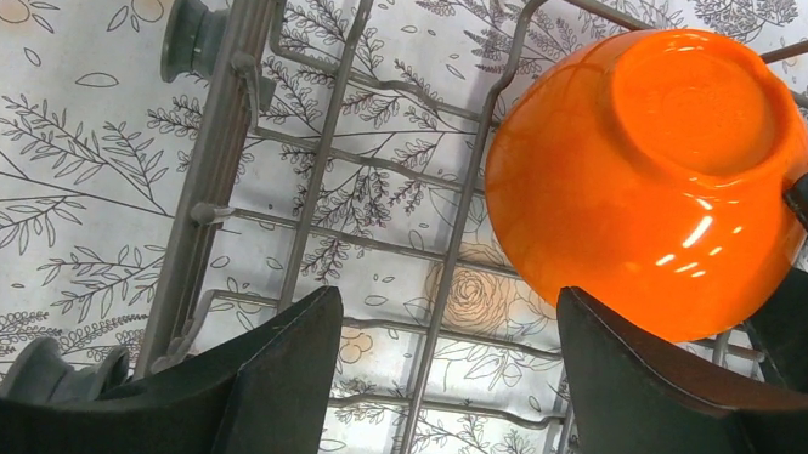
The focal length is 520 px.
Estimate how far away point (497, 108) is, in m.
0.215
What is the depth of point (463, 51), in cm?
21.0
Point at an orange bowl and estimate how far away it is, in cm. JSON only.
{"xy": [651, 151], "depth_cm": 14.0}
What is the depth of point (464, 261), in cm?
21.3
